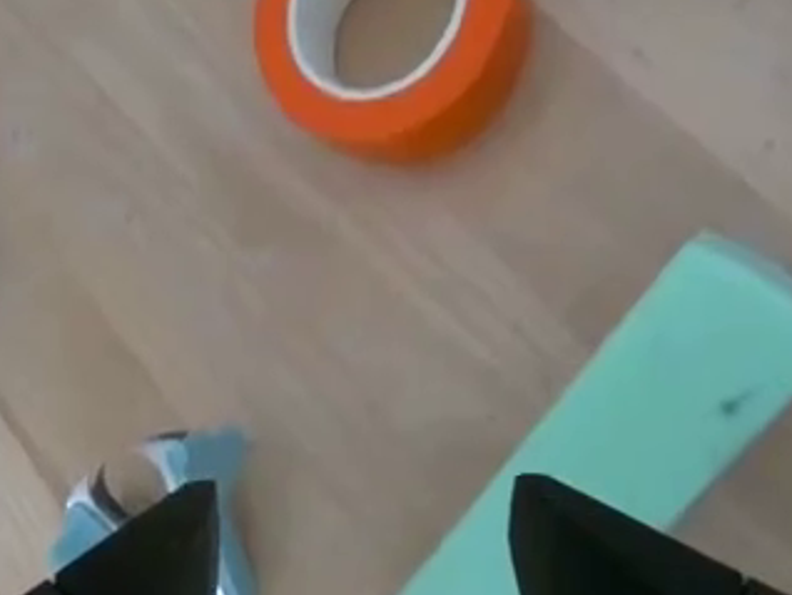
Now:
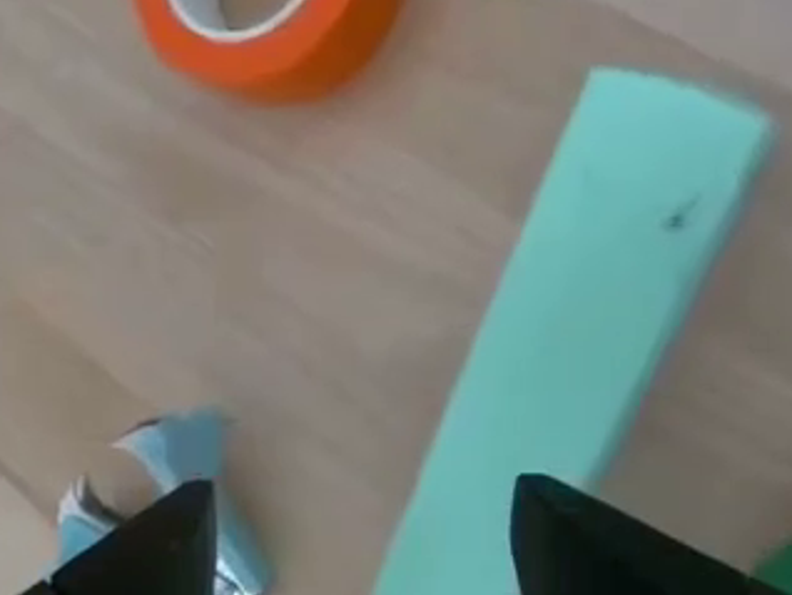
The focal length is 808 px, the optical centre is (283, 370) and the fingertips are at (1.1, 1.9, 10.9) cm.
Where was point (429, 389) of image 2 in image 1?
[454, 477]
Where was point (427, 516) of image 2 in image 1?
out of view
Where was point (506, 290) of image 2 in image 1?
[557, 422]
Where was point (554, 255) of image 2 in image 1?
[609, 404]
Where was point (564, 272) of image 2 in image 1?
[614, 422]
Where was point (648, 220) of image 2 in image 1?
[706, 399]
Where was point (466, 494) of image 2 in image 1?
[469, 587]
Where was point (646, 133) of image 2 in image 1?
[725, 320]
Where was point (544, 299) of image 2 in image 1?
[589, 442]
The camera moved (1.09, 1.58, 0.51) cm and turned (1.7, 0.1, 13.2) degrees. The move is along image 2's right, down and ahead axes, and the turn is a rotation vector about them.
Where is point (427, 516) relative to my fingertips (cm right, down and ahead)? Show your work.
Same point in image 1: out of view, so can't triangulate
Depth ≈ 15.5 cm
Right of the camera = (x - centre x) · depth / focal length = (427 - 283) · 15.5 / 808 = 2.8 cm
Down from the camera = (y - centre y) · depth / focal length = (516 - 370) · 15.5 / 808 = 2.8 cm
From the fingertips = (right, down, depth) - fingertips = (2.8, 2.8, 15.5) - (1.1, 1.9, 10.9) = (1.7, 0.9, 4.6) cm
Between the fingers? no
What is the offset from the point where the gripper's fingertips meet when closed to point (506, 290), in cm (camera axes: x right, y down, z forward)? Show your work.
Same point in image 1: (557, 422)
Lens distortion: small
Corrected for the turn = (557, 422) rotated by (-1.7, -0.1, -13.2) degrees = (563, 382)
Shift in y = 382 - 290 = 92 px
Pixels from centre = 382 - 370 = 12 px
Depth = (focal length · move down - pixels from centre · move ahead) / shift = (808 · 1.58 - 12 · 0.51) / 92 = (1276.64 - 6.12) / 92 = 1270.52 / 92 = 13.8 cm
Right of the camera = (x - centre x) · depth / focal length = (506 - 283) · 13.8 / 808 = 3.8 cm
Down from the camera = (y - centre y) · depth / focal length = (290 - 370) · 13.8 / 808 = -1.4 cm
From the fingertips = (right, down, depth) - fingertips = (3.8, -1.4, 13.8) - (1.1, 1.9, 10.9) = (2.7, -3.3, 2.9) cm
Between the fingers? no
